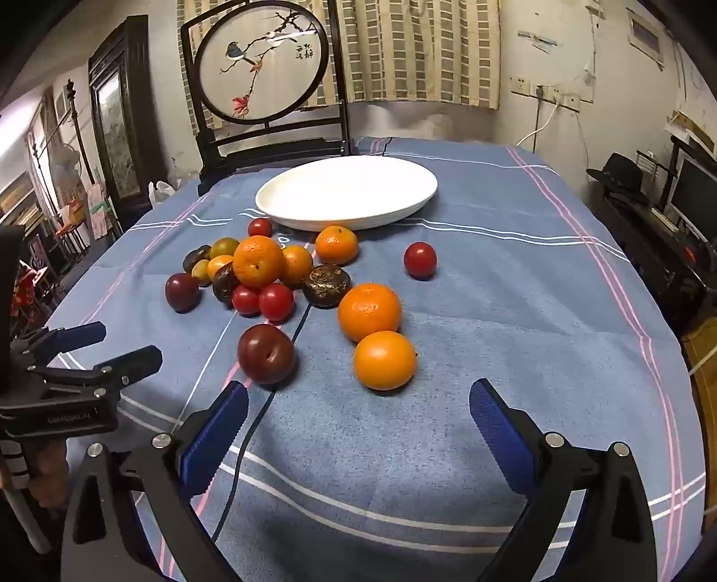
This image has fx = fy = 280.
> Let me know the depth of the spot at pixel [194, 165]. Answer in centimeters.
Estimated at 128.4cm.
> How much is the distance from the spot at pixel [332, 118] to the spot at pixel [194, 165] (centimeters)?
Close to 133.5cm.
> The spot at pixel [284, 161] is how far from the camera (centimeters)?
Close to 57.8cm.
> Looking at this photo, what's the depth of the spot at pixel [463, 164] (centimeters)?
The spot at pixel [463, 164] sits about 48.8cm away.
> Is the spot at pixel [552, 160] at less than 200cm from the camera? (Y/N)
Y
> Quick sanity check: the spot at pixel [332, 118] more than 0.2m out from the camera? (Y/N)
Y
